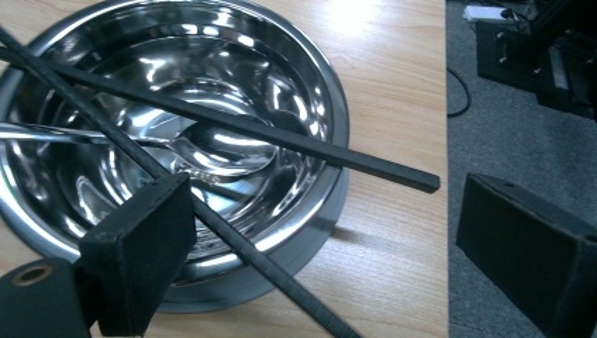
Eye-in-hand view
Prompt: Checking: how far is the point at 427,45 from my camera right now? Use centimeters. Round it. Reply in plain English.
Response: The camera is 23 centimetres from the point at 427,45.

Prompt: Checking: how far is the steel bowl at 296,85 from my camera right now? Use centimeters. Round it. Reply in plain English.
Response: The camera is 15 centimetres from the steel bowl at 296,85.

Prompt: Checking: how far is the metal spoon at 204,149 from my camera right now? Use centimeters. Round it. Reply in plain English.
Response: The camera is 15 centimetres from the metal spoon at 204,149.

Prompt: Checking: how far is the point at 216,78 from my camera right now? Use centimeters. Round it. Reply in plain English.
Response: The camera is 17 centimetres from the point at 216,78.

Prompt: Checking: how far is the point at 575,45 from my camera right now? Use centimeters. Round it. Reply in plain English.
Response: The camera is 130 centimetres from the point at 575,45.

Prompt: Checking: how far is the point at 483,49 from my camera right now? Use centimeters. Round it. Reply in plain English.
Response: The camera is 119 centimetres from the point at 483,49.

Prompt: In this picture, how far from the camera is the point at 496,276? Use centimeters. Round it. Reply in plain English.
Response: The point at 496,276 sits about 8 centimetres away.

Prompt: Length of the straight line joining the steel bowl at 296,85 and the metal spoon at 204,149? Use centimeters. Round it. Reply in plain English.
Response: Estimated: 6 centimetres.

